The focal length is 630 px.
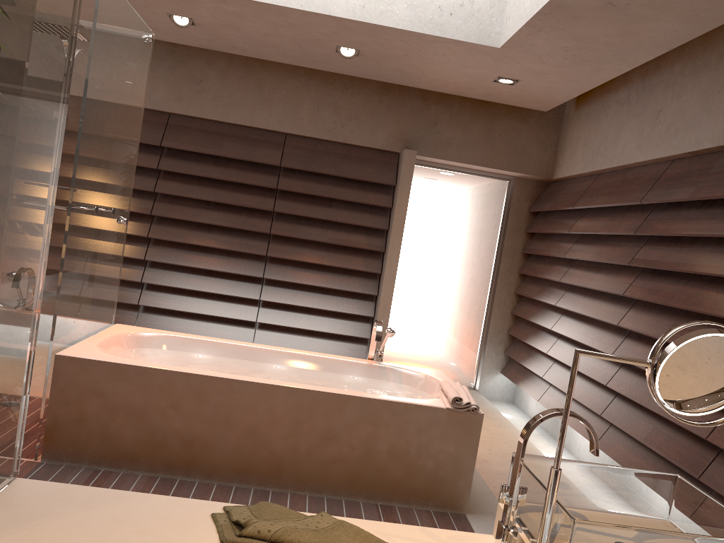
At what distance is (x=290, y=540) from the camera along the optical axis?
121 cm

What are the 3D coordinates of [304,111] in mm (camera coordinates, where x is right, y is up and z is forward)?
(-485, 1347, 5274)

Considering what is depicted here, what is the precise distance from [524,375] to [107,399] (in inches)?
141

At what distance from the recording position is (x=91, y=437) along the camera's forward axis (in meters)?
2.86

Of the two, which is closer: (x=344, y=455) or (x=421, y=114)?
(x=344, y=455)

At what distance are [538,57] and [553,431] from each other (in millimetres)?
2808

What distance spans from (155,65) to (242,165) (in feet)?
3.50

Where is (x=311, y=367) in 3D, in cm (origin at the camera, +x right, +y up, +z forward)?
(-30, -57, 372)

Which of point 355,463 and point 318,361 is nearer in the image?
point 355,463

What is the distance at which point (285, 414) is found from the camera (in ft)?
9.60

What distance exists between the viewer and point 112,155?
3214 mm

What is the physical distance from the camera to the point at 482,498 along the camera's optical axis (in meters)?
3.27

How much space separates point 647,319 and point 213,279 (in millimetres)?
3359

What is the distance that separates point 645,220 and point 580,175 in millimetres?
1328

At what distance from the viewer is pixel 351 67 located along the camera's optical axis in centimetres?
479

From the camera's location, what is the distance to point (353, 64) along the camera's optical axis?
470cm

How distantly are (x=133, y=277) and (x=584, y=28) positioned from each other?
383 centimetres

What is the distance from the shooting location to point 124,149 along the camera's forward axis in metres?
3.40

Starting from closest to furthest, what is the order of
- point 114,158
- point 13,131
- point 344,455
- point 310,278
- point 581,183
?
point 13,131
point 344,455
point 114,158
point 581,183
point 310,278

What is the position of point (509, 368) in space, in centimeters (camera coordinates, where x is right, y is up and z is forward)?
(134, -88, 570)

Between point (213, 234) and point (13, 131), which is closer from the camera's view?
point (13, 131)

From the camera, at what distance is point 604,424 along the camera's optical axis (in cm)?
394

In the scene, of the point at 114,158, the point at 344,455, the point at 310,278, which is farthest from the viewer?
the point at 310,278
